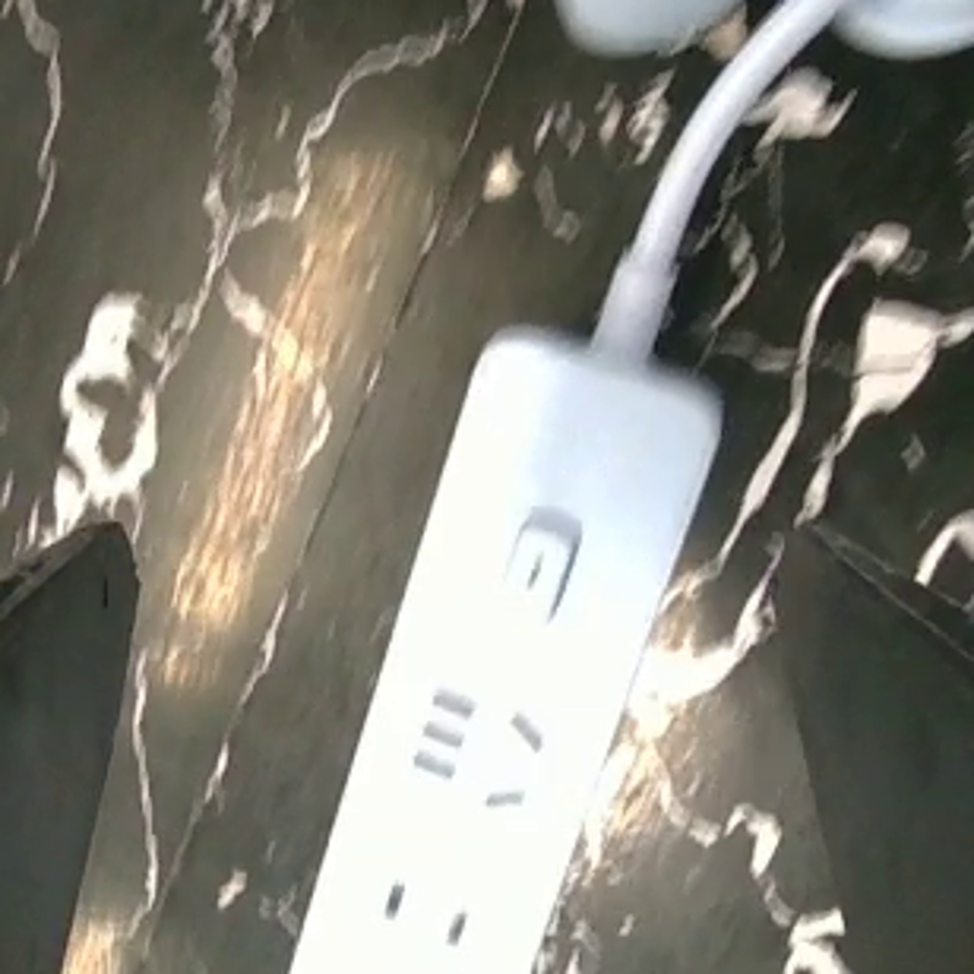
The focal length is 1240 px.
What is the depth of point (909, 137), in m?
0.220
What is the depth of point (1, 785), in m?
0.106
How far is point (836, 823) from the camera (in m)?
0.124
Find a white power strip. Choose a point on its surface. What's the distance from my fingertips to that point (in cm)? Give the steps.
Where the fingertips would meet: at (453, 555), depth ~ 14.9 cm
White power strip: at (577, 456), depth ~ 21.4 cm
Forward = object depth - fingertip depth = 21.4 - 14.9 = 6.5 cm
Right of the fingertips ~ 2.1 cm
Down from the fingertips ~ -0.8 cm
Total distance = sqrt(forward**2 + right**2 + down**2) = sqrt(6.5**2 + 2.1**2 + (-0.8)**2) = 6.9 cm
